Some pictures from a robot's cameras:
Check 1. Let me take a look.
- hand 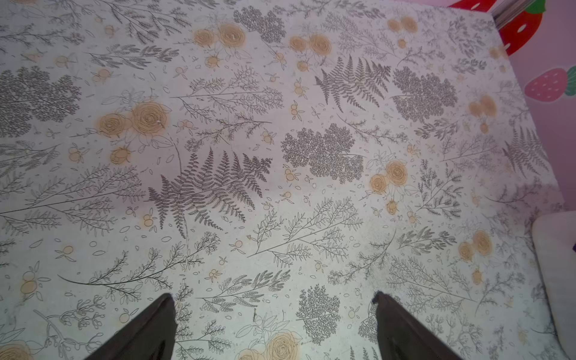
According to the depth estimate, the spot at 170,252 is 23.3 centimeters from the camera.
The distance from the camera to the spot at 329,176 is 29.6 centimeters.
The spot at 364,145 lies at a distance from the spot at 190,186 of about 26.3 centimeters.
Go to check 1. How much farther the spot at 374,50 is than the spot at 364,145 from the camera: 4.9 centimeters.
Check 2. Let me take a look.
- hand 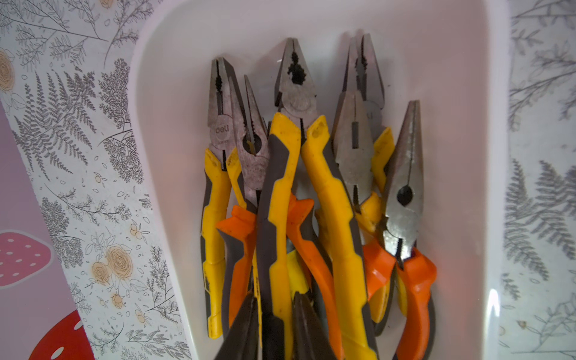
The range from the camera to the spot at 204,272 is 14.0 centimeters.
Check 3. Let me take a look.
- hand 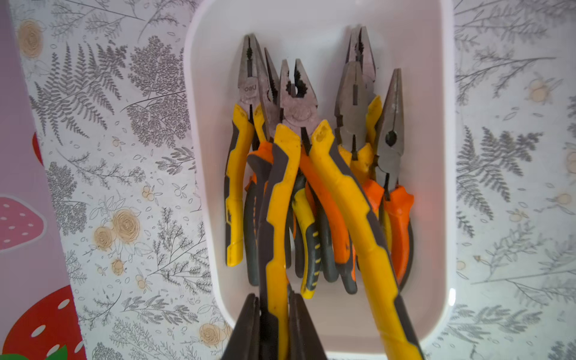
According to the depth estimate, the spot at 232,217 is 16.3 centimeters from the camera.
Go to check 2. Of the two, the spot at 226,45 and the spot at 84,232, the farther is the spot at 84,232.
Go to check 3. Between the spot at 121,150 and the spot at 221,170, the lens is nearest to the spot at 221,170.
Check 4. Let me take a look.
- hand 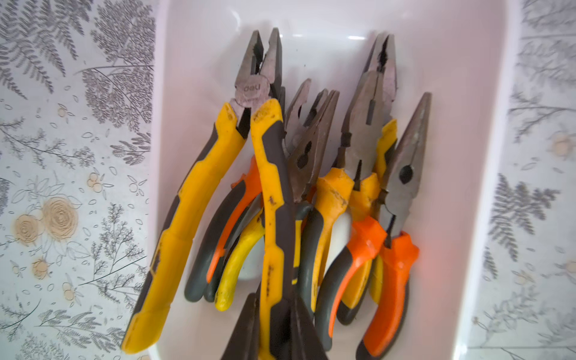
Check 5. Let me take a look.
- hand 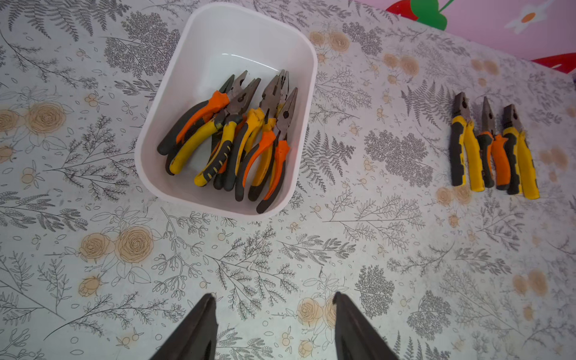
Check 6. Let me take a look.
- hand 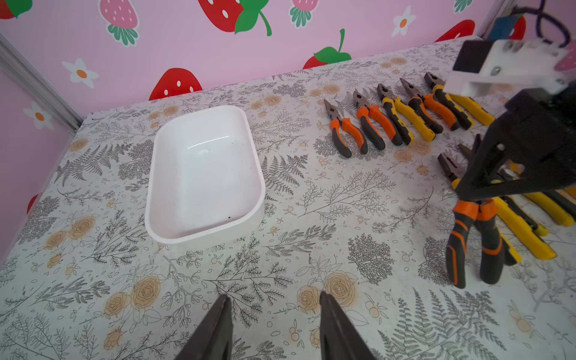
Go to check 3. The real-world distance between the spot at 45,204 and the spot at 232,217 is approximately 29.2 centimeters.
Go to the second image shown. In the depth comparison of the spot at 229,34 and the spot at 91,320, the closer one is the spot at 229,34.
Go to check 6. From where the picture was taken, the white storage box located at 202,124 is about 38.7 centimeters away.
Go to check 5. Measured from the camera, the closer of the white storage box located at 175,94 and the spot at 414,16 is the white storage box located at 175,94.
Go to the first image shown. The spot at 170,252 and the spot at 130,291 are 5.2 centimeters apart.
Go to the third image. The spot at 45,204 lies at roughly 26.7 centimeters from the camera.
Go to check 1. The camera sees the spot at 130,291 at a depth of 21.7 centimeters.
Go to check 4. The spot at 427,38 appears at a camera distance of 12.1 centimeters.
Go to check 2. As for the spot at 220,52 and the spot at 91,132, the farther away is the spot at 91,132.
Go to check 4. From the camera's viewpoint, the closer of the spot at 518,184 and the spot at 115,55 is the spot at 518,184.
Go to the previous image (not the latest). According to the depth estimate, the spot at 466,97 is 36.6 centimeters from the camera.
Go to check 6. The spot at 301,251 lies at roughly 27.2 centimeters from the camera.
